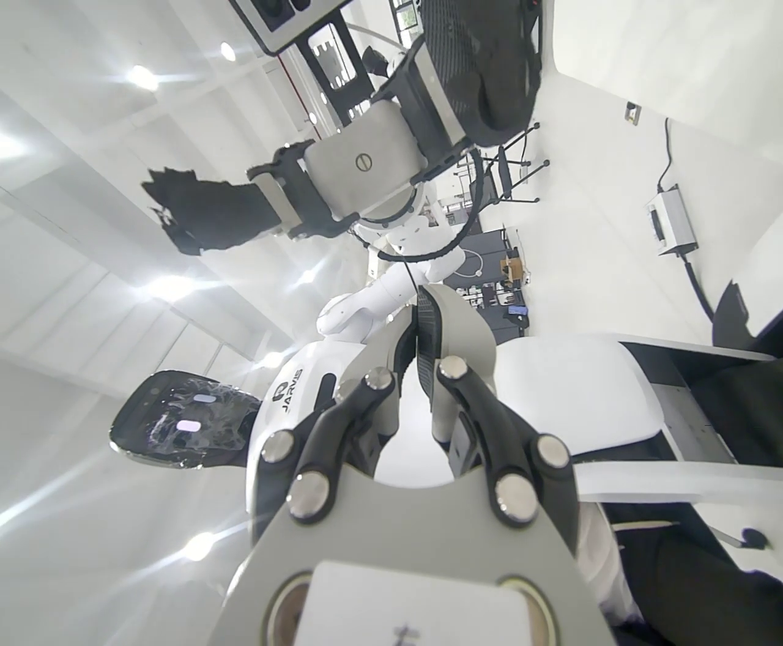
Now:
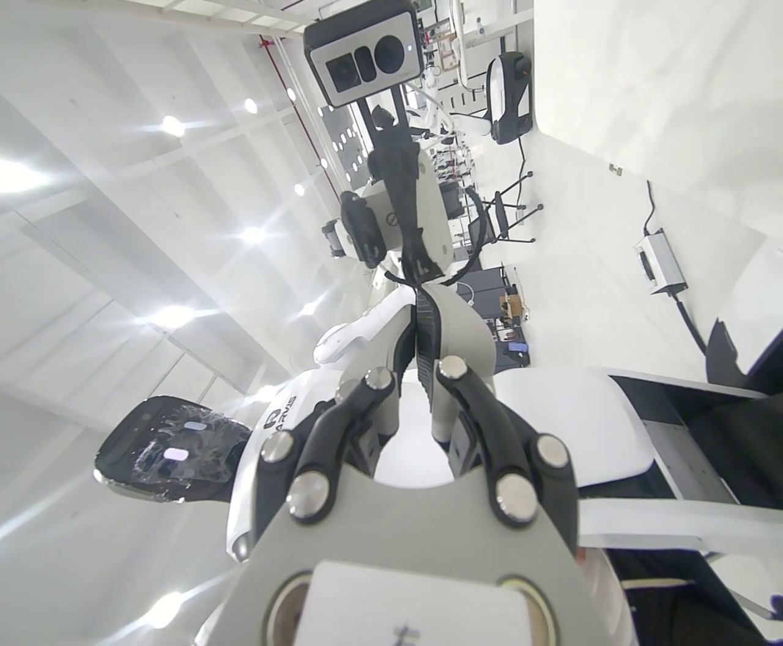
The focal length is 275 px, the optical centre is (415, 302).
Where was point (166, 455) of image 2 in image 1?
[179, 427]
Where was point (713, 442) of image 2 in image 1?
[715, 403]
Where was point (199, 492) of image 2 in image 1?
[215, 459]
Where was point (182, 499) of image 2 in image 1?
[200, 466]
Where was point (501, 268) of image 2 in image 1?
[503, 230]
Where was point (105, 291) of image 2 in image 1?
[99, 263]
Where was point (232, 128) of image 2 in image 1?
[209, 79]
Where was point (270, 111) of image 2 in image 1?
[250, 58]
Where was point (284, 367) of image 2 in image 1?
[288, 335]
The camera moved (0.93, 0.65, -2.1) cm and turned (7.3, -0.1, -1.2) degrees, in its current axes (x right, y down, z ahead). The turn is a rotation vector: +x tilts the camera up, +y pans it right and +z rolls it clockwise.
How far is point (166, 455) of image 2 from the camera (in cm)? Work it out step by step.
Match in image 1: (179, 427)
Lens distortion: small
With the camera's turn undone = (179, 427) rotated by (-7.3, 0.1, 1.2) degrees = (160, 466)
Disparity in y = 466 - 455 = 11 px
Pixels from centre = 466 - 302 = 164 px
Depth = (focal length * move down - pixels from centre * move ahead) / disparity = (275 * 0.65 - 164 * (-2.1)) / 11 = (178.75 - (-344.4)) / 11 = 523.15 / 11 = 47.6 cm
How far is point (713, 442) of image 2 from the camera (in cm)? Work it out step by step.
Match in image 1: (715, 403)
Lens distortion: small
With the camera's turn undone = (715, 403) rotated by (-7.3, 0.1, 1.2) degrees = (731, 452)
Disparity in x = 731 - 713 = 18 px
Pixels from centre = 731 - 415 = 316 px
Depth = (focal length * move right - pixels from centre * move ahead) / disparity = (275 * 0.93 - 316 * (-2.1)) / 18 = (255.75 - (-663.6)) / 18 = 919.35 / 18 = 51.1 cm
